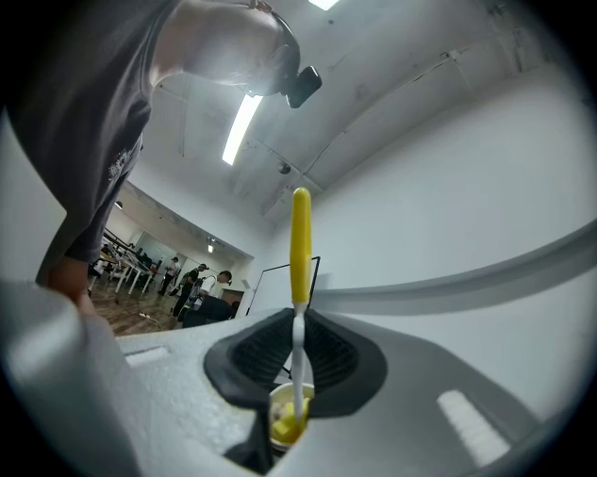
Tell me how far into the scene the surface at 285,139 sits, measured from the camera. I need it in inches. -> 77.8 inches
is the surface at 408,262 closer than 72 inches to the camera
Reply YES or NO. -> YES
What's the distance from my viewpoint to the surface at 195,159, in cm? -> 277.8 centimetres
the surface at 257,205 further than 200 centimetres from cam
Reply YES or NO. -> YES
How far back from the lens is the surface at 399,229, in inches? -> 35.8 inches
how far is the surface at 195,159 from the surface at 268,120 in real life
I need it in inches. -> 90.1 inches
